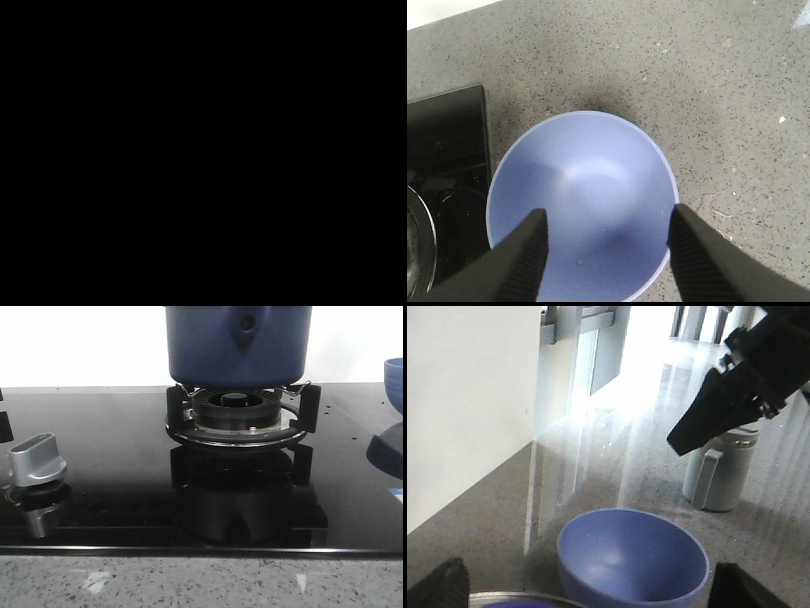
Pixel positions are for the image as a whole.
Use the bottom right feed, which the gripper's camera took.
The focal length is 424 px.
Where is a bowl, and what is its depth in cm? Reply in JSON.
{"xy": [632, 560], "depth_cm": 46.8}
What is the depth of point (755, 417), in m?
0.36
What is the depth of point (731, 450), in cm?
59.3
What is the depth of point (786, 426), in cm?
105.1
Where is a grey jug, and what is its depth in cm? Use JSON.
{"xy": [720, 469], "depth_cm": 60.1}
